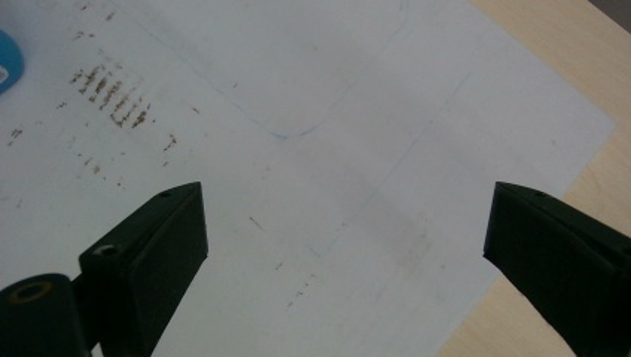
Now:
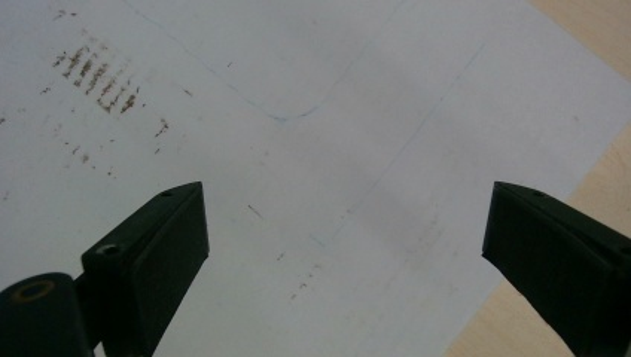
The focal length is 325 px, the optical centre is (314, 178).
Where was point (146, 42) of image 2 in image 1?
[158, 62]
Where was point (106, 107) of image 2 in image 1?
[118, 122]
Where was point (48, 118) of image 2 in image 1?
[63, 131]
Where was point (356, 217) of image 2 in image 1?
[351, 230]
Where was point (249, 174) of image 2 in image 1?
[251, 188]
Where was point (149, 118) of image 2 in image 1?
[158, 133]
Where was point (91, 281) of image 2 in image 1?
on the gripper
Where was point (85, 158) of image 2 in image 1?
[96, 169]
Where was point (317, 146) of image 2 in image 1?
[316, 163]
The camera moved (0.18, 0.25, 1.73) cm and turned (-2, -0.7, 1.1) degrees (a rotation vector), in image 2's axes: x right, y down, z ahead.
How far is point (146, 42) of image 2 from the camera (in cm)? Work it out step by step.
In image 1: (158, 62)
Lens distortion: small
Corrected for the turn = (158, 62) rotated by (2, 0.7, -1.1) degrees = (159, 53)
Disparity in x = 159 - 146 = 13 px
Pixels from centre = 159 - 314 = -155 px
Depth = (focal length * move right - pixels from centre * move ahead) / disparity = (325 * 0.18 - (-155) * 1.73) / 13 = (58.5 - (-268.15)) / 13 = 326.65 / 13 = 25.1 cm
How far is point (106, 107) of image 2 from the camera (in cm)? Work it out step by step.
In image 1: (118, 122)
Lens distortion: small
Corrected for the turn = (118, 122) rotated by (2, 0.7, -1.1) degrees = (121, 114)
Disparity in x = 121 - 106 = 15 px
Pixels from centre = 121 - 314 = -193 px
Depth = (focal length * move right - pixels from centre * move ahead) / disparity = (325 * 0.18 - (-193) * 1.73) / 15 = (58.5 - (-333.89)) / 15 = 392.39 / 15 = 26.2 cm
